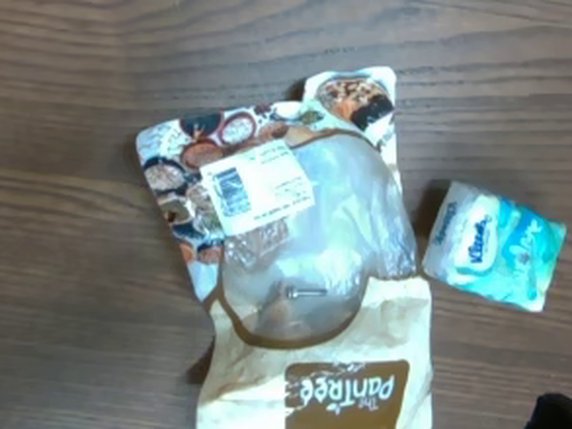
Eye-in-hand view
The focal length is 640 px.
What's the distance from my viewpoint to point (375, 390)?

34.2 centimeters.

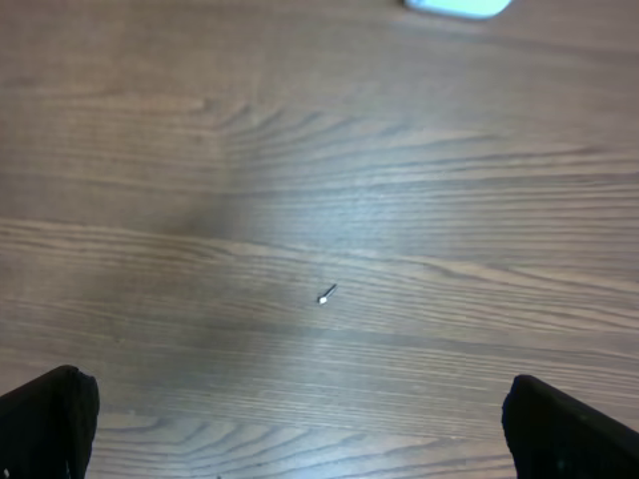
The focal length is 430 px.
What's the distance from my viewpoint to point (485, 342)?

40.6 centimeters.

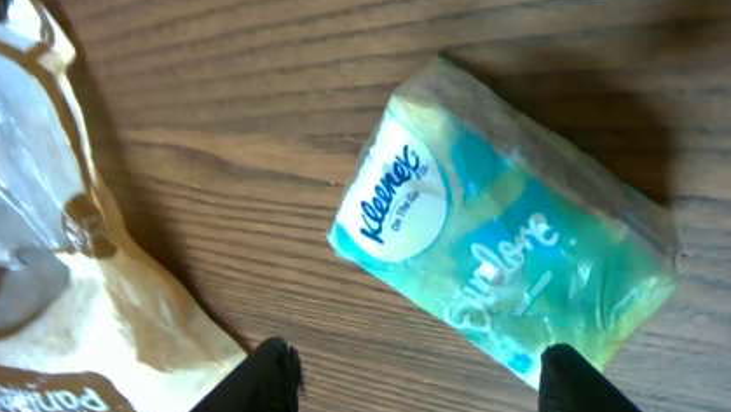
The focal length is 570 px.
What's the distance from my viewpoint to point (402, 199)?

12.9 centimeters.

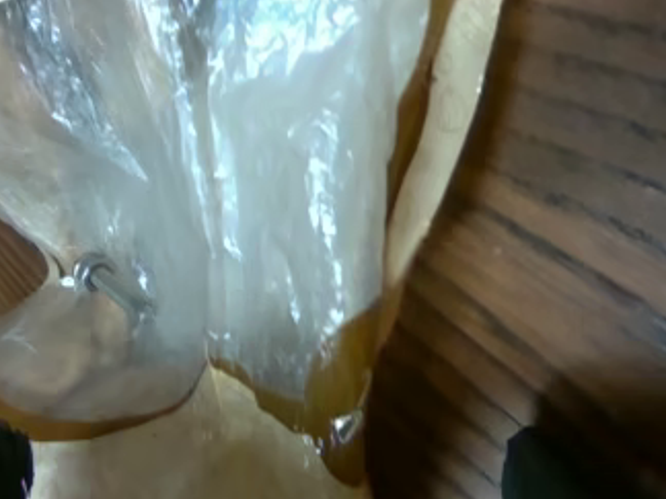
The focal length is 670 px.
What's the distance from my viewpoint to point (401, 341)?

11.2 centimeters.

